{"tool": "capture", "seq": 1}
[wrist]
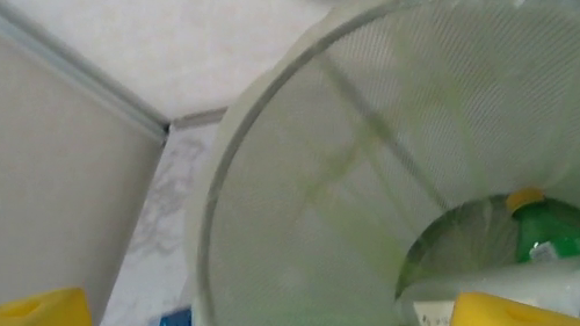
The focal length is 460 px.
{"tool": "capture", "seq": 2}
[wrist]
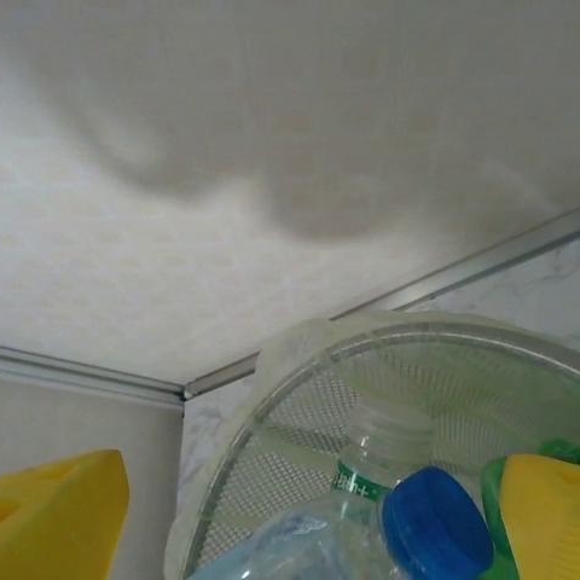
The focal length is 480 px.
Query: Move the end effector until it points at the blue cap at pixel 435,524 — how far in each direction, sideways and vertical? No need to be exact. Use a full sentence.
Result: To aim the arm at the blue cap at pixel 435,524, jog it 3 centimeters to the right and 4 centimeters down.
